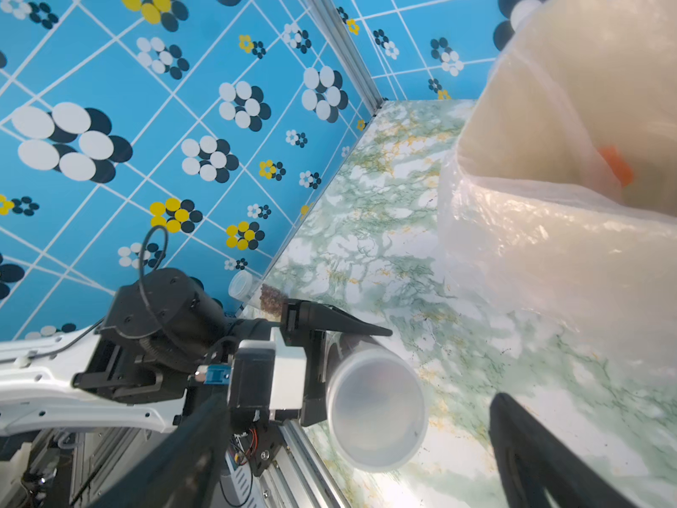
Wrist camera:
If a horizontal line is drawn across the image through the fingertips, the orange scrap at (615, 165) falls above it.
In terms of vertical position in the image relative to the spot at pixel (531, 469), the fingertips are further up.
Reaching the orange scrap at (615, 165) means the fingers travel 0.276m right, 0.027m up and 0.245m forward.
